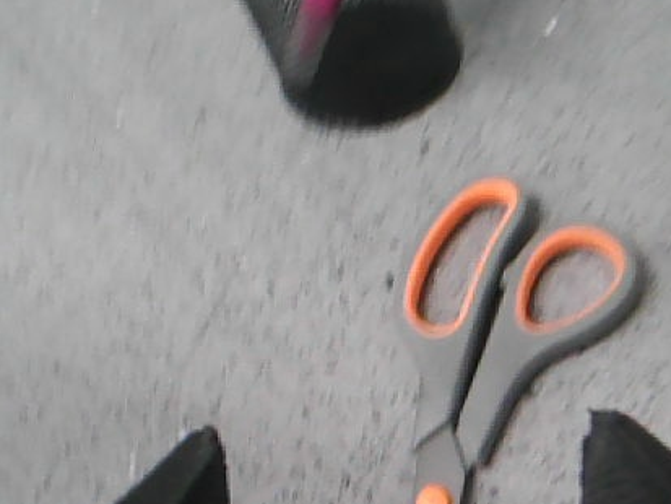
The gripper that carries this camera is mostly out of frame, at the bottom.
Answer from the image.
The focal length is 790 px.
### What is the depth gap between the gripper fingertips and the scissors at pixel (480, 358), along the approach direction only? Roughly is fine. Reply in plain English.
Along the tool axis, the scissors at pixel (480, 358) sits beyond the tool tip by 0.13 m.

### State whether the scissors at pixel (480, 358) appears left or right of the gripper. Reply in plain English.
To grasp the scissors at pixel (480, 358), the jaws have to slide right.

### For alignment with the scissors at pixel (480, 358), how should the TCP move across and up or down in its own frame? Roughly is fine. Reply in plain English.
The alignment correction needed for the scissors at pixel (480, 358) in the gripper frame is 0.02 m right and 0.05 m down.

